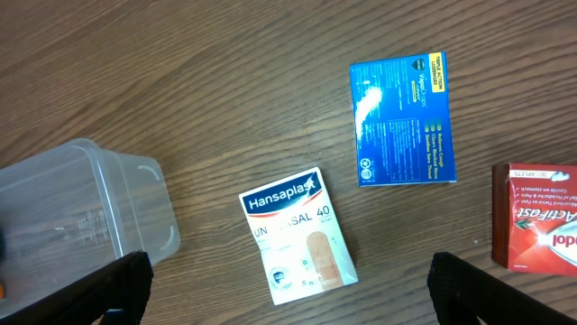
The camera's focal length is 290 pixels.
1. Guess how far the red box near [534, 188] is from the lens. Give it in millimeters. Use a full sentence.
The estimated depth of the red box near [534, 188] from the camera is 230 millimeters.
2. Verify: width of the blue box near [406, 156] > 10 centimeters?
No.
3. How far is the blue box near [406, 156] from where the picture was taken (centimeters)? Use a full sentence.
The blue box near [406, 156] appears at a camera distance of 25.4 centimeters.
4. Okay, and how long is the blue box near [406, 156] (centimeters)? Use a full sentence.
Along its longest axis, the blue box near [406, 156] measures 11.0 centimeters.
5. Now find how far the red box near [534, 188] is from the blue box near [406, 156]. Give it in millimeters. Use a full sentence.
Taking depth into account, the blue box near [406, 156] and the red box near [534, 188] are 99 millimeters apart.
